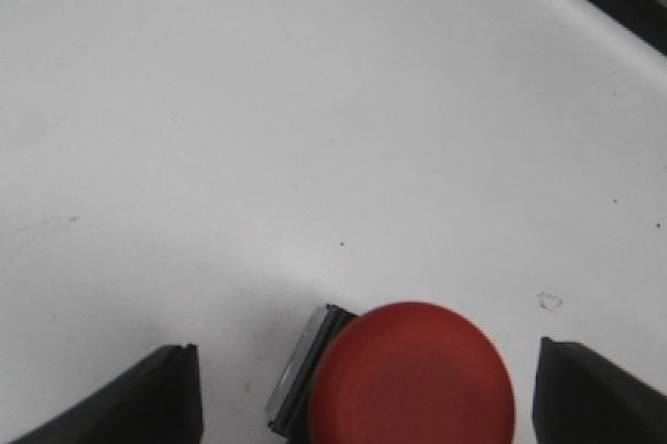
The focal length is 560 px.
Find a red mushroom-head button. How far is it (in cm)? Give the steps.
Position in the image: (408, 410)
Opposite edges: (309, 413), (514, 413)
Span in pixels = 514 - 309 = 205 px
Physical span ~ 3.9 cm
Depth = focal length * physical span / span in pixels = 560 * 3.9 / 205 = 10.7 cm
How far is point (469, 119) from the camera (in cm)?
20.4
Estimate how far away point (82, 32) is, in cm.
17.2
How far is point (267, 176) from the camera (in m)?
0.180
